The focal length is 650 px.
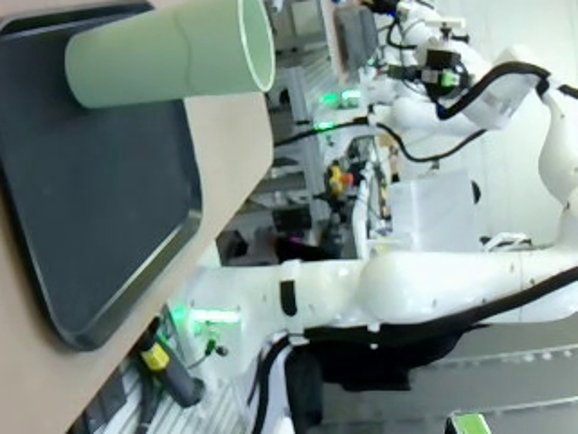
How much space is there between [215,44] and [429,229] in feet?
7.193

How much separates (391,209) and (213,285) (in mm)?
1699

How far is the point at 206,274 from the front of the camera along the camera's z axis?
1069 millimetres

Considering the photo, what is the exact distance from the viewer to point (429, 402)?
4214 millimetres

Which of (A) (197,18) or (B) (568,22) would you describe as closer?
(A) (197,18)

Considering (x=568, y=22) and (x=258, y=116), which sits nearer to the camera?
(x=258, y=116)

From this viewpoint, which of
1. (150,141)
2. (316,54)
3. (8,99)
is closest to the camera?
(8,99)

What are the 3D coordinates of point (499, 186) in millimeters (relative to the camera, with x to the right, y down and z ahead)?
(1583, -223, 4756)

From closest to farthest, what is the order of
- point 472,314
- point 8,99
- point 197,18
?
1. point 8,99
2. point 197,18
3. point 472,314

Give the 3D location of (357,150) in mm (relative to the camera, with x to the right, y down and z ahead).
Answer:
(277, -267, 2627)

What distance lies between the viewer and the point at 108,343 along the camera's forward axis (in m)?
0.539

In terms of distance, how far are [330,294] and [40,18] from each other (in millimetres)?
657

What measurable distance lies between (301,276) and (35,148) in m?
0.619

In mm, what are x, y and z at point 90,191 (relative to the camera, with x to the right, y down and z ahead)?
(-166, -21, 532)

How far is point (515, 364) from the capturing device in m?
4.245

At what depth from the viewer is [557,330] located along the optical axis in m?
4.418

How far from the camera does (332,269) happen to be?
1027 mm

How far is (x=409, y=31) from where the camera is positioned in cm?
232.2

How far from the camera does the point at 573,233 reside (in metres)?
0.957

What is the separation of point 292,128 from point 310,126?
0.104 metres

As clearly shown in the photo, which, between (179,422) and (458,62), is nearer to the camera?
(179,422)

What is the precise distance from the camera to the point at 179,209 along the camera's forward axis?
0.715 metres

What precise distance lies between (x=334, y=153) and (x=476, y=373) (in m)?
2.515
